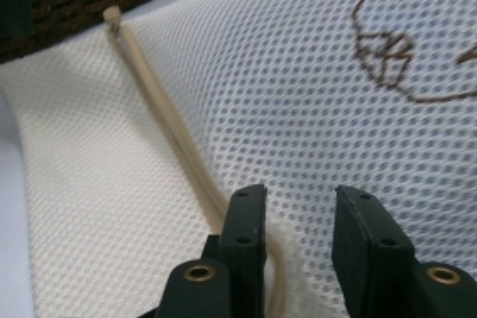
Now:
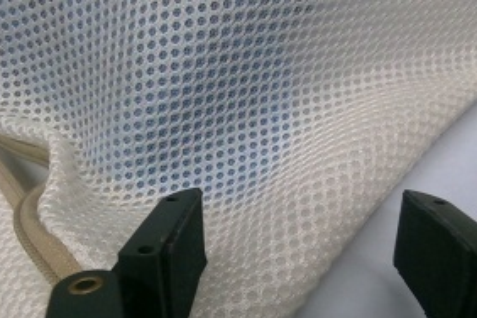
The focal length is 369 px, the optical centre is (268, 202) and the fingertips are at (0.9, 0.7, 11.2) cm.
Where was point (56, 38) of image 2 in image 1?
[318, 135]
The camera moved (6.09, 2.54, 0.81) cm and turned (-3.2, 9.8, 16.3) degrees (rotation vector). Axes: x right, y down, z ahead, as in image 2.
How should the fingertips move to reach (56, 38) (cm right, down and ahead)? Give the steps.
Match in image 1: (318, 135)
Lens distortion: small
Without the rotation = (318, 135) rotated by (3.2, -9.8, -16.3) degrees = (232, 111)
Parallax in x = 232 - 56 = 176 px
Pixels from centre = 232 - 268 = -36 px
Depth = (focal length * move right - pixels from centre * move ahead) / parallax = (369 * 6.09 - (-36) * 0.81) / 176 = (2247.21 - (-29.16)) / 176 = 2276.37 / 176 = 12.9 cm
Right of the camera = (x - centre x) * depth / focal length = (56 - 268) * 12.9 / 369 = -7.4 cm
Down from the camera = (y - centre y) * depth / focal length = (38 - 202) * 12.9 / 369 = -5.7 cm
From the fingertips = (right, down, depth) - fingertips = (-7.4, -5.7, 12.9) - (0.9, 0.7, 11.2) = (-8.3, -6.4, 1.7) cm
Would the fingertips close on that exact spot? no
